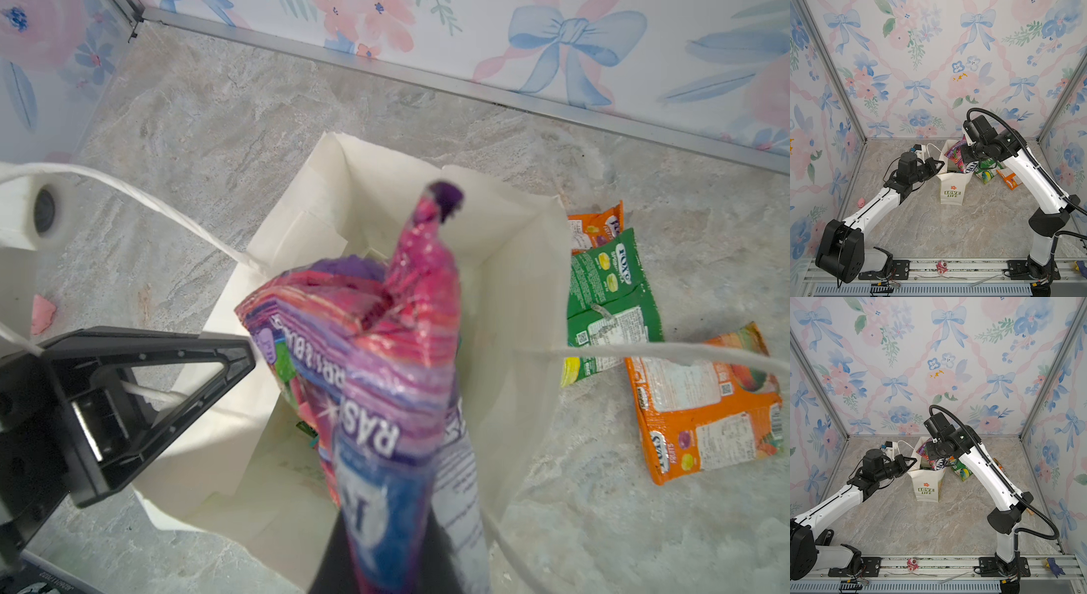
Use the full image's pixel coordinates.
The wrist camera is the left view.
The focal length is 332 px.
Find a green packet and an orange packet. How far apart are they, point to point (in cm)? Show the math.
Green packet: pixel (614, 307), depth ~ 36.1 cm
Orange packet: pixel (704, 412), depth ~ 33.8 cm
Difference in the image plane ~ 12.3 cm
Depth difference = 36.1 - 33.8 = 2.3 cm
Total distance = sqrt(difference in the image plane**2 + depth difference**2) = sqrt(12.3**2 + 2.3**2) = 12.5 cm
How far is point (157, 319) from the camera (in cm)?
44.7
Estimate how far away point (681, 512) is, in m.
0.36
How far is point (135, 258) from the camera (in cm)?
46.7
